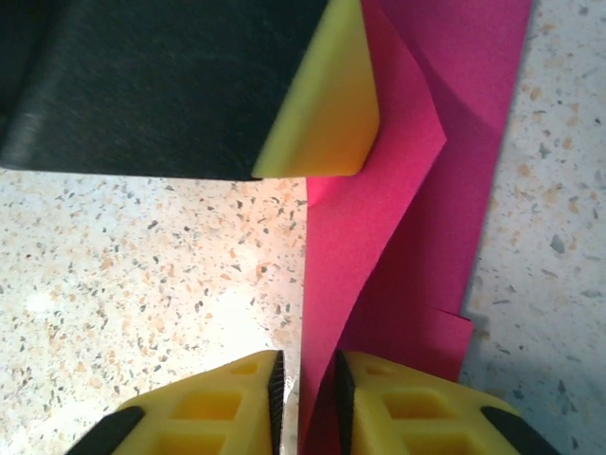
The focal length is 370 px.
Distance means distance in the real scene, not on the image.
The estimated distance from the spot at pixel [516, 71] to the spot at pixel [490, 272] is 5.4 centimetres.
The estimated distance from the spot at pixel [163, 217] to the spot at pixel [89, 355] is 5.7 centimetres.
The estimated distance from the spot at pixel [527, 383] to the spot at pixel [507, 45] is 8.5 centimetres.
Depth comparison of the spot at pixel [163, 217] and the spot at pixel [357, 209]: the farther is the spot at pixel [163, 217].
